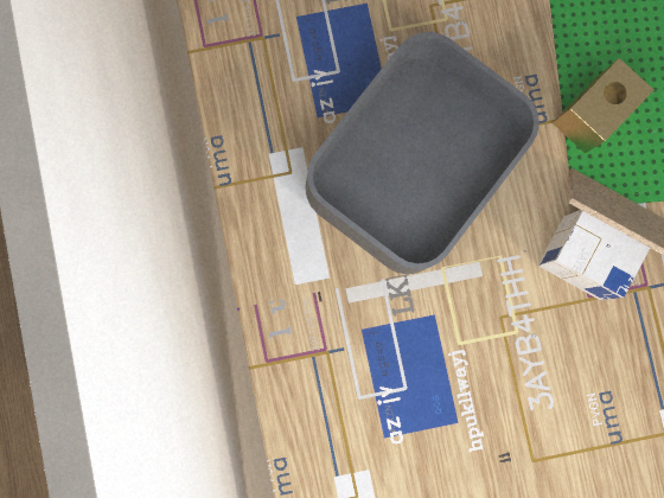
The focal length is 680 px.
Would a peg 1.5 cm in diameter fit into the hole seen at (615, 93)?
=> Yep
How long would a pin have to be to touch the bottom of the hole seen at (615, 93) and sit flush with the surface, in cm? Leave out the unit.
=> 2.1
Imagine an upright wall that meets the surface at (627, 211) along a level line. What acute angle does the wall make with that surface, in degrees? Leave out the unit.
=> 42
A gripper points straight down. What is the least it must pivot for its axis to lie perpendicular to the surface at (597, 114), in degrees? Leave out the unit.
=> 0
